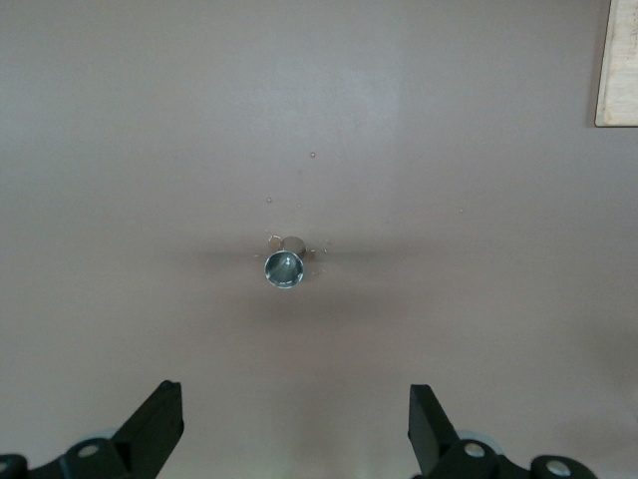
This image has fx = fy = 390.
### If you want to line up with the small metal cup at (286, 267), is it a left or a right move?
The small metal cup at (286, 267)? left.

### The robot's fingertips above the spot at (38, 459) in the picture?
Yes.

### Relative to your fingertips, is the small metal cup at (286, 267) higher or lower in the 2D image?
In the 2D image, the small metal cup at (286, 267) appears higher than the fingertips.

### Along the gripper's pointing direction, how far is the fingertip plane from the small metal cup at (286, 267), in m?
Roughly 0.344m ahead of the tips.

